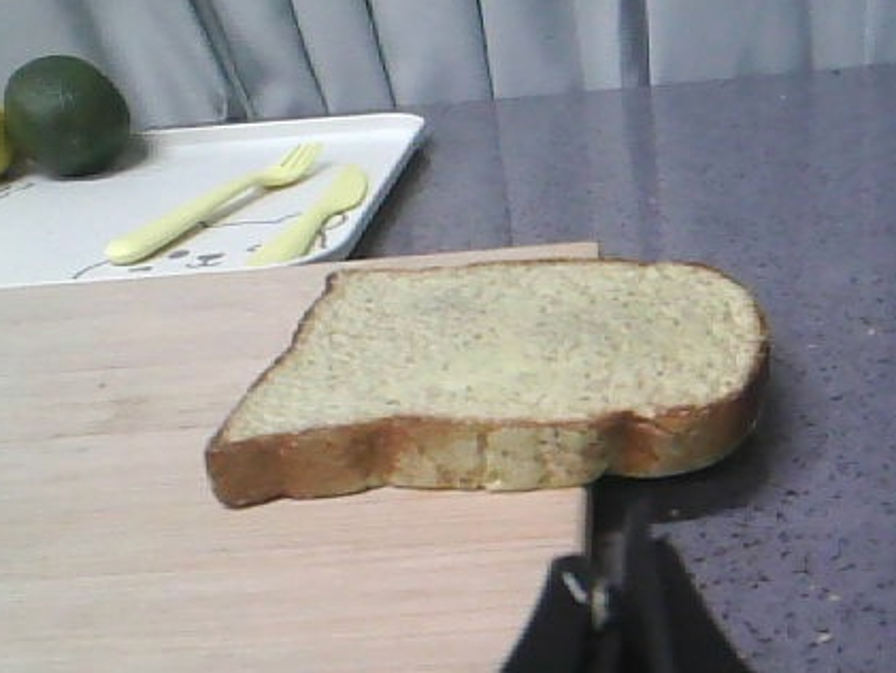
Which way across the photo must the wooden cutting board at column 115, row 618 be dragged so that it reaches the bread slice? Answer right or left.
right
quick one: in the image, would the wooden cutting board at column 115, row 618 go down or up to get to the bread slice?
up
